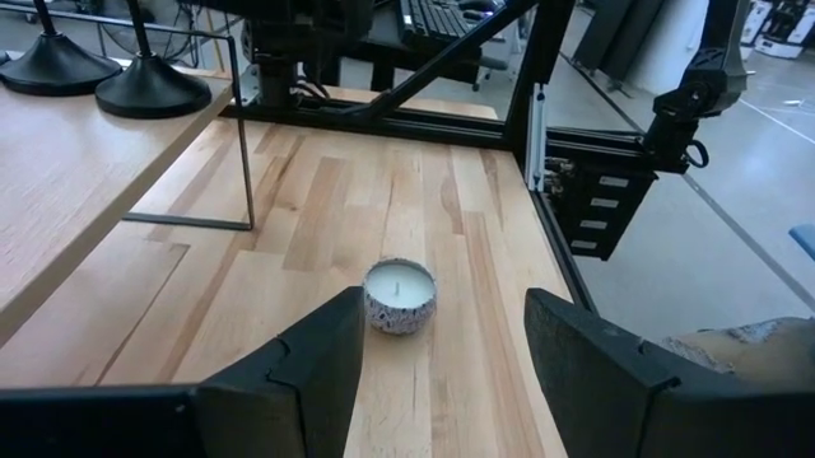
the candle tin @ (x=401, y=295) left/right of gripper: Left
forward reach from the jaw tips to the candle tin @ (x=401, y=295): 0.192 m
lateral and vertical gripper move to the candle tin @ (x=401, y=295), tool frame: 0.018 m left / 0.102 m down
